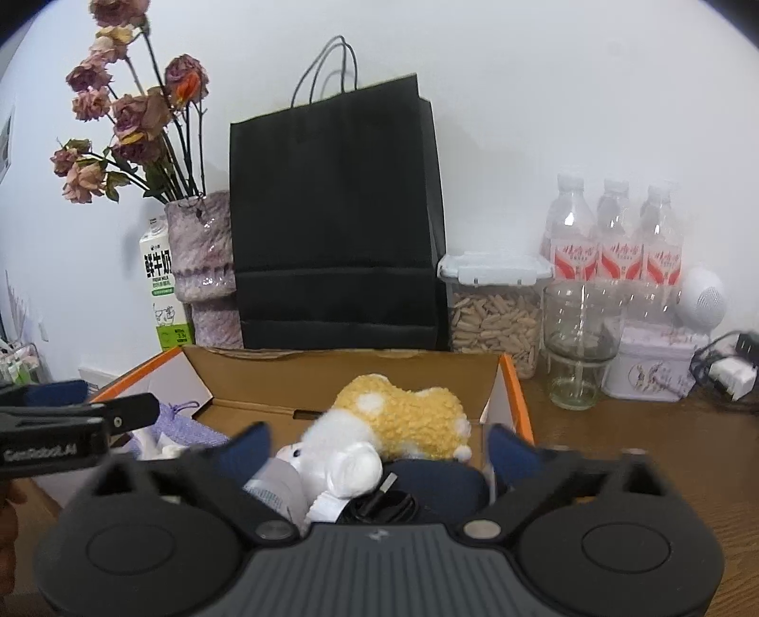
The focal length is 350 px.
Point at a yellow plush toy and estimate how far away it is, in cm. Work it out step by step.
Pixel: (402, 418)
Edge pixels: (354, 416), (467, 416)
Size in pixels = 467 - 354 = 113 px
Physical size ≈ 8.0 cm
Distance = focal length × physical size / size in pixels = 350 × 8.0 / 113 = 24.8 cm
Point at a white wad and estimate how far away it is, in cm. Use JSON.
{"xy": [353, 468], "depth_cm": 17.5}
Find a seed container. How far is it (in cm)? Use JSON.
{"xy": [495, 313], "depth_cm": 34.8}
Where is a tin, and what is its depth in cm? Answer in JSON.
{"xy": [649, 366], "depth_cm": 28.6}
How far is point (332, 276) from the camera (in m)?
0.387
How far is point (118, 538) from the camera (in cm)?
4.2
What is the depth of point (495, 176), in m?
0.393
